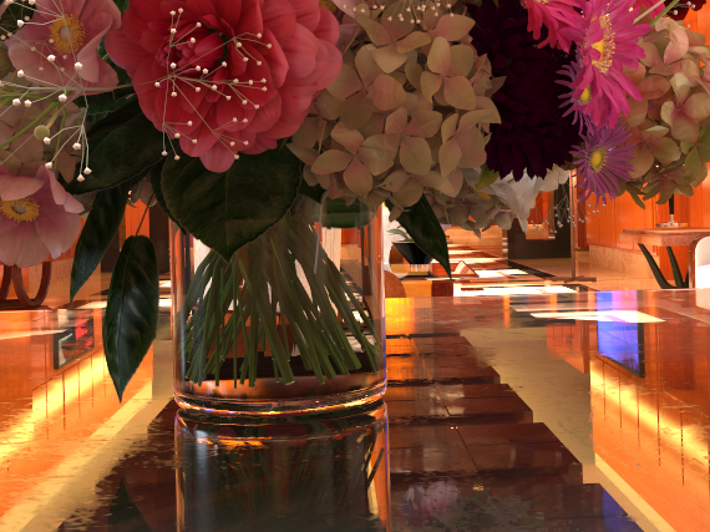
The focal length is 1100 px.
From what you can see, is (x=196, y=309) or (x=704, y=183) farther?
(x=704, y=183)

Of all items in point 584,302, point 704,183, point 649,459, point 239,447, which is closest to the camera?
point 649,459

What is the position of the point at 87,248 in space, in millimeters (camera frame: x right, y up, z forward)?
(-152, 10, 637)

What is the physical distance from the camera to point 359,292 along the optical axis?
0.70 meters

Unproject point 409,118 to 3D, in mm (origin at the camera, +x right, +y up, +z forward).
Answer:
(28, 76, 564)

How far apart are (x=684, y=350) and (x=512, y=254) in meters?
15.4

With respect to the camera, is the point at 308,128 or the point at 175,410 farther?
the point at 175,410

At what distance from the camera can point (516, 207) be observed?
707mm

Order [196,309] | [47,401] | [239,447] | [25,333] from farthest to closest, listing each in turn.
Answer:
[25,333] → [47,401] → [196,309] → [239,447]

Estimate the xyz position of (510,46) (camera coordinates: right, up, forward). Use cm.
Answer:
(8, 12, 59)

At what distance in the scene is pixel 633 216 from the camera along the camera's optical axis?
12.1m

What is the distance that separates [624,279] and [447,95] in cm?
1142

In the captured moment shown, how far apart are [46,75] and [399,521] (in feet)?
0.88

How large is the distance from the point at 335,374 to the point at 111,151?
7.9 inches

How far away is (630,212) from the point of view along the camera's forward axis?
482 inches

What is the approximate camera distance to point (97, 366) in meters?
0.95

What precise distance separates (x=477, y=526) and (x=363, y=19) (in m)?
0.24

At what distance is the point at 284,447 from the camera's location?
61 cm

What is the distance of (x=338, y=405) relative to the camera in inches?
27.3

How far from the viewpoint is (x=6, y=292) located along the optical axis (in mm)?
10345

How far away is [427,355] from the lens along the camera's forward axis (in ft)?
3.09

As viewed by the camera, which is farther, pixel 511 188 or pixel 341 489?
pixel 511 188

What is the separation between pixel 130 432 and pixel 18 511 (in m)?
0.16
